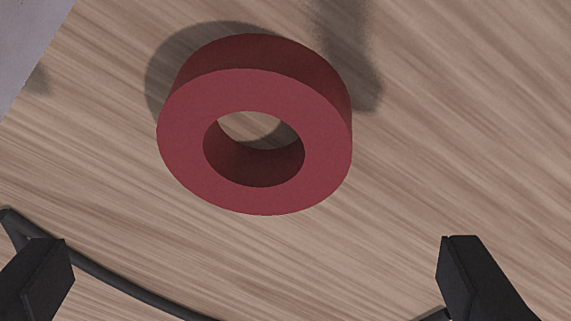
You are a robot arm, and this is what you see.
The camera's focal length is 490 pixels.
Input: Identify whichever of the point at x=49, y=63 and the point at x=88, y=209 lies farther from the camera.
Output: The point at x=88, y=209
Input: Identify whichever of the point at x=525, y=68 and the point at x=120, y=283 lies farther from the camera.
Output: The point at x=120, y=283
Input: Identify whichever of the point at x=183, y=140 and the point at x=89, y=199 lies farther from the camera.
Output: The point at x=89, y=199
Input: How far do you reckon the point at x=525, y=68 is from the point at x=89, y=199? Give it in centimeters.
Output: 17.0cm
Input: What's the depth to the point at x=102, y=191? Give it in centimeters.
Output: 20.0cm
